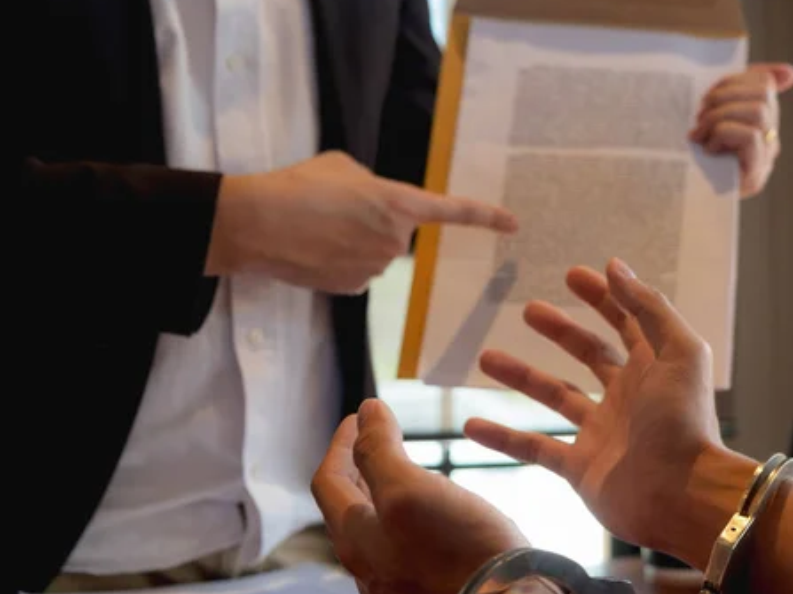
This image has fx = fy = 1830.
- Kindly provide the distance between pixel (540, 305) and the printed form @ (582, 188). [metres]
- approximately 0.12 meters
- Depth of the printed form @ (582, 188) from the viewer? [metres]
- approximately 1.49 meters
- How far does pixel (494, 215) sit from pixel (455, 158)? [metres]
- approximately 0.07 meters
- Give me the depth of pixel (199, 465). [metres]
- approximately 1.45 meters
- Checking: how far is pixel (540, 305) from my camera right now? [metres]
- approximately 1.43 meters
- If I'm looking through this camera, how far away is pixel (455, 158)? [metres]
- approximately 1.50 meters
